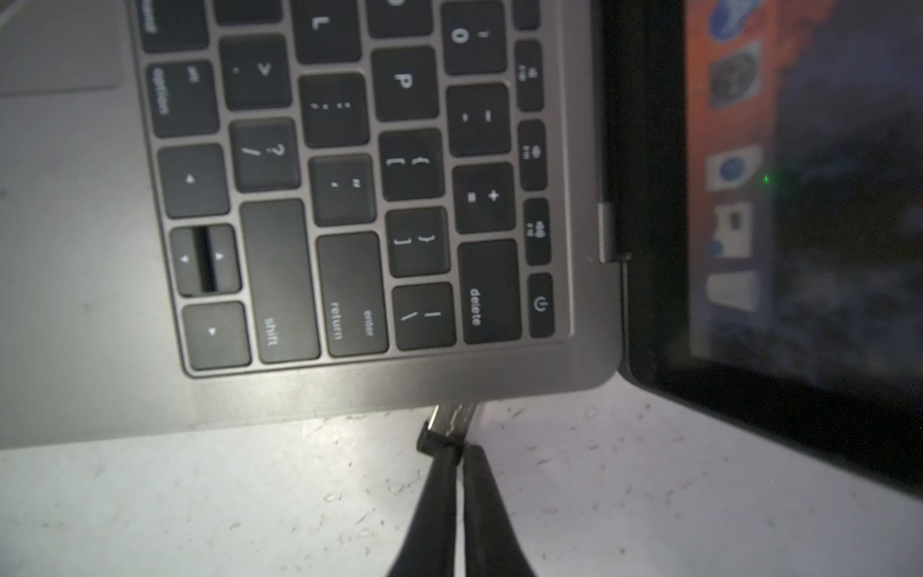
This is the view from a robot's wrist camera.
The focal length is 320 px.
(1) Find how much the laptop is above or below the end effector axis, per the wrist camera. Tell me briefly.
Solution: Estimate: 2.6 in up.
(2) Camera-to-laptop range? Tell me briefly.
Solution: 3.4 in from the camera.
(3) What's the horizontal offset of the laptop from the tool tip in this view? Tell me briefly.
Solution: Should be 1.3 in left.
